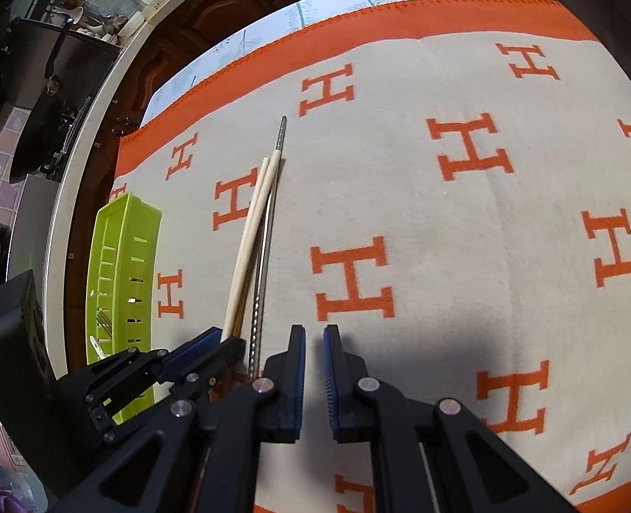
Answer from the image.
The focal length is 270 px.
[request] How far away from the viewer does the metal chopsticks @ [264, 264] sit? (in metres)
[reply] About 0.177 m.
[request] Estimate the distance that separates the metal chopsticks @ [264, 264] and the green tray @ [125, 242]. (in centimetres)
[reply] About 15.3 cm.
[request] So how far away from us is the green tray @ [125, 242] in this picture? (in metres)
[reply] About 0.209 m.
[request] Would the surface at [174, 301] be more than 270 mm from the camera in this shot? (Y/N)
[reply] N.
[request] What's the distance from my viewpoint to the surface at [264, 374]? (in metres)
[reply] About 0.087 m.
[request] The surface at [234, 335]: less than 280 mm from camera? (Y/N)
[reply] Y.
